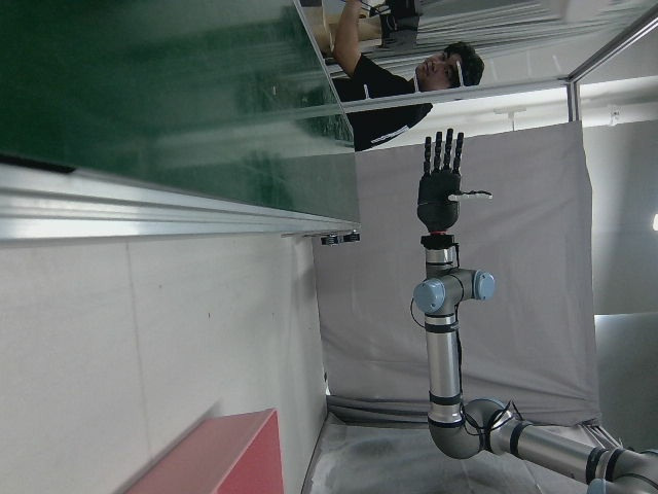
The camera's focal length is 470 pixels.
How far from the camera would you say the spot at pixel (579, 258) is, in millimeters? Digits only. 1585
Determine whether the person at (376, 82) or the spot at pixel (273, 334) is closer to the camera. spot at pixel (273, 334)
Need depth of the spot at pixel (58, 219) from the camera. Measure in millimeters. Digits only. 137
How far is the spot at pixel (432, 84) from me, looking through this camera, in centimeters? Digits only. 189.7
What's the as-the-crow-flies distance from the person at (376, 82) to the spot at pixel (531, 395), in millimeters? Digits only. 1281
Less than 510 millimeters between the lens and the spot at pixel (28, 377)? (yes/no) Yes.
